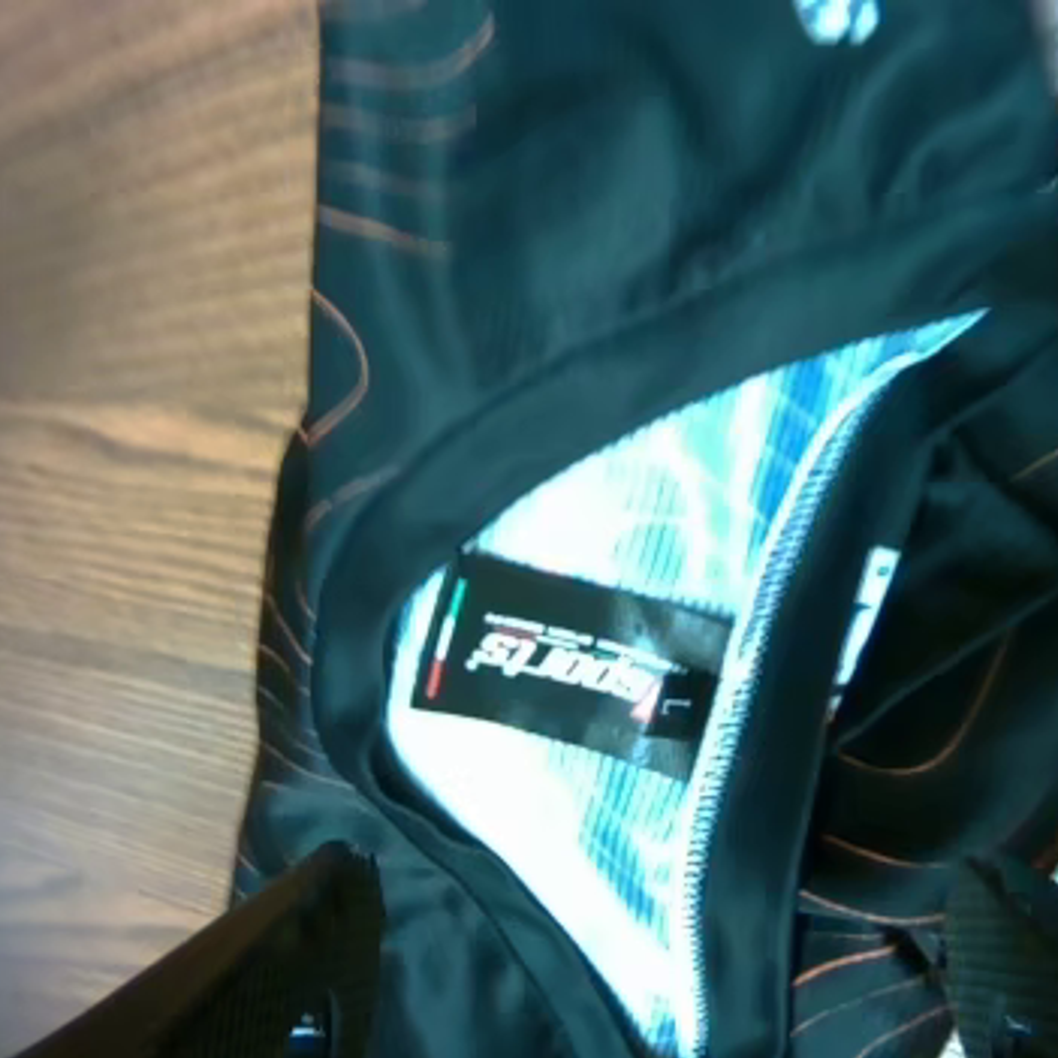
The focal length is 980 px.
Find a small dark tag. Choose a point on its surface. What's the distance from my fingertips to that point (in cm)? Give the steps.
Where the fingertips would meet: pixel (658, 897), depth: about 9.5 cm
Small dark tag: pixel (580, 661), depth: about 18.5 cm
Ahead = object depth - fingertip depth = 18.5 - 9.5 = 9.0 cm
Right of the fingertips: about -1.5 cm
Down from the fingertips: about -1.2 cm
Distance = sqrt(ahead^2 + right^2 + down^2) = sqrt(9.0^2 + (-1.5)^2 + (-1.2)^2) = 9.2 cm
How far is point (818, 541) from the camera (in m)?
0.164
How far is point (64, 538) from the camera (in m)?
0.286
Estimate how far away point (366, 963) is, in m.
0.093
